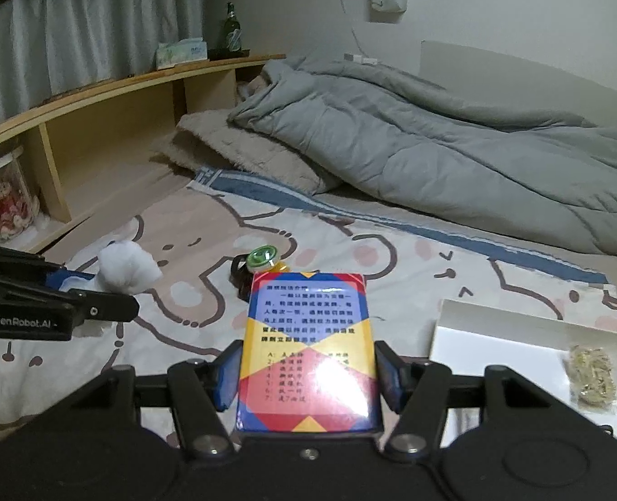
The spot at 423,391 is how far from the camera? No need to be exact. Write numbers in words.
Three inches.
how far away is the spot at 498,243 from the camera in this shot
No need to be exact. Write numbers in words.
Twenty-four inches.
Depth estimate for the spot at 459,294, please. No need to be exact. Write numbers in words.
Nineteen inches.
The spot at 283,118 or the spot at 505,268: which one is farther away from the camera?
The spot at 283,118.
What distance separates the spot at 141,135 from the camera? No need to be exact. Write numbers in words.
Forty-one inches.
